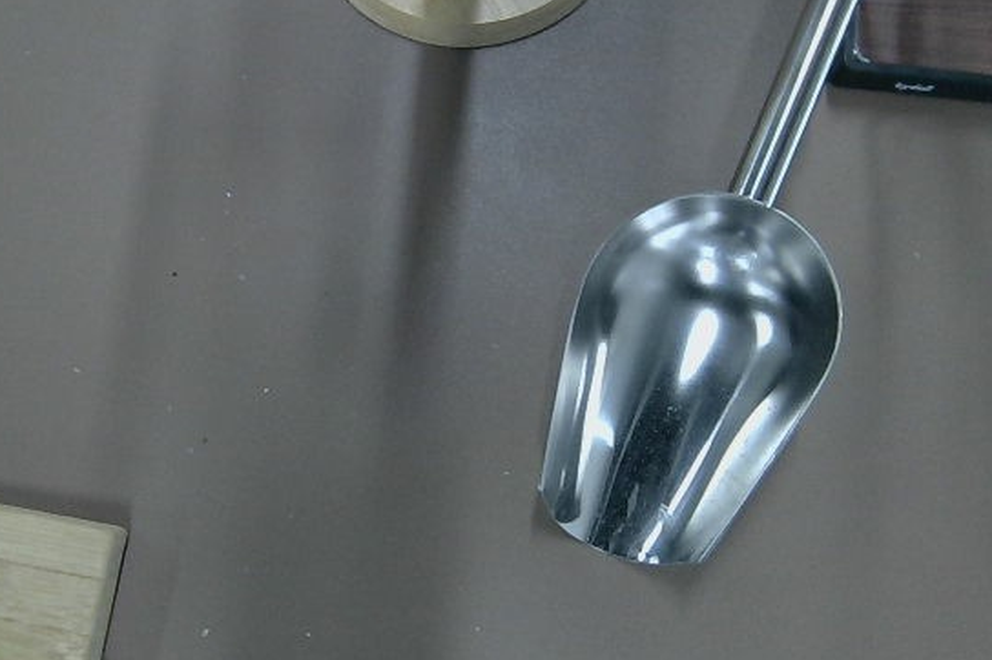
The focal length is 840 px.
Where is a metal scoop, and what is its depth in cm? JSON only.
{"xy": [706, 325], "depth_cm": 32.9}
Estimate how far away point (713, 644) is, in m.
0.339
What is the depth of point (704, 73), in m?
0.381
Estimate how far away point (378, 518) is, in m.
0.355
